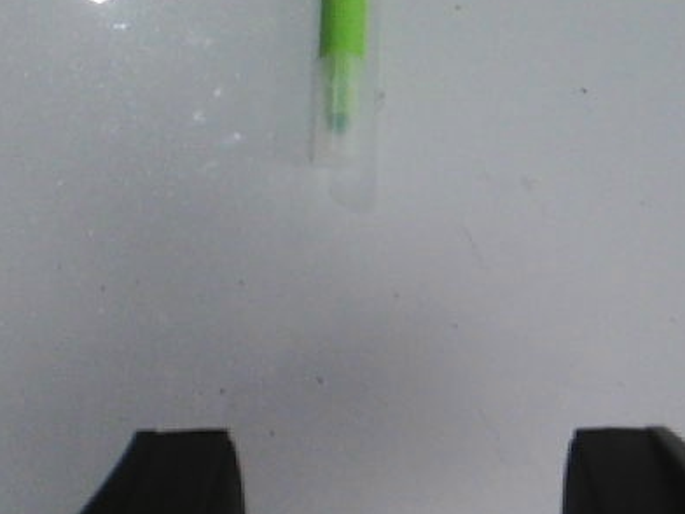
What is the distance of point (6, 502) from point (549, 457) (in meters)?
0.170

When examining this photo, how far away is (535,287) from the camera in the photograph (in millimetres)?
287

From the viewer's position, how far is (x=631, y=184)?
0.296m

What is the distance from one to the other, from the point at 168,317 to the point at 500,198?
0.389 feet

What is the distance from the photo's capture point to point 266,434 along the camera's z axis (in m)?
0.276

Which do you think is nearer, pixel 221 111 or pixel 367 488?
pixel 367 488

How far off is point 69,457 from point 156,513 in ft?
0.644

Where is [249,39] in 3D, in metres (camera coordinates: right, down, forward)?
(-0.033, -0.077, 0.308)

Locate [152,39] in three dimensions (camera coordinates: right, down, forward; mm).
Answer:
(-66, -76, 308)

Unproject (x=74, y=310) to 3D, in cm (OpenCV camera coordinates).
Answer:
(-8.7, 1.7, 28.5)

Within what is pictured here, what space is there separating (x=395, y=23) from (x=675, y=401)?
162 mm

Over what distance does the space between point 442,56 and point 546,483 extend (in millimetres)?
151

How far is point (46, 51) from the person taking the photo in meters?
0.307

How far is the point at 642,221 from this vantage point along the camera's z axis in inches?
11.52

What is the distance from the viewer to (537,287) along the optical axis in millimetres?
287

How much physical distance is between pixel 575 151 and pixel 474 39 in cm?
5.4

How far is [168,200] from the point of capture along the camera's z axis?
294 mm

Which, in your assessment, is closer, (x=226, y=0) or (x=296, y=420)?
(x=296, y=420)

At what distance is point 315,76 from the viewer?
0.305 meters

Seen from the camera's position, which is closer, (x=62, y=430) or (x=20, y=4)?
(x=62, y=430)

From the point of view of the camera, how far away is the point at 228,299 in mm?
286
